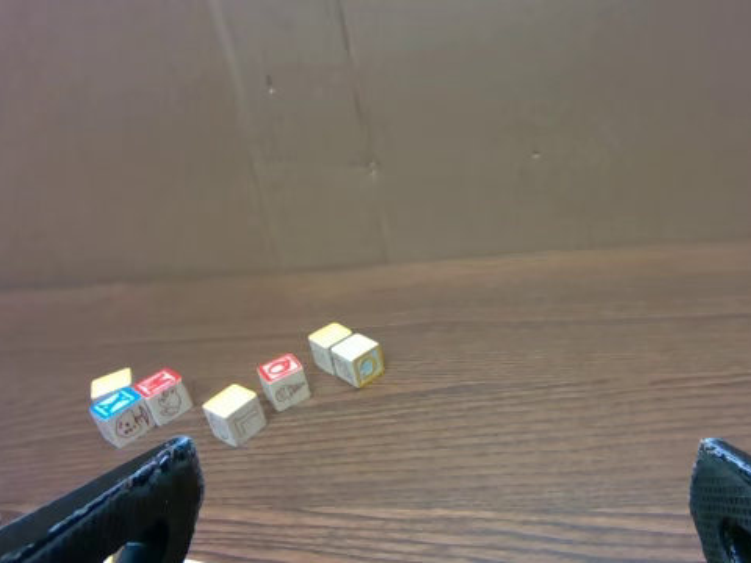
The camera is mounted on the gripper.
Prompt: If the gripper moved a little to the left in this view, would it get closer to the white block at (163,393)?
Response: yes

Prompt: If a reach ended at the yellow block at (233,398) instead of the pale block at (359,358), which way must the arm go to fix it, left or right?
Response: right

Prompt: If the yellow block at (233,398) and the pale block at (359,358) traded places, would the yellow block at (233,398) end up to the left or right of the pale block at (359,358)?
Response: right

Prompt: Which side of the white block at (163,393) do I put my fingers on to slide it closer to the gripper, left or right, in the camera view?
Response: left

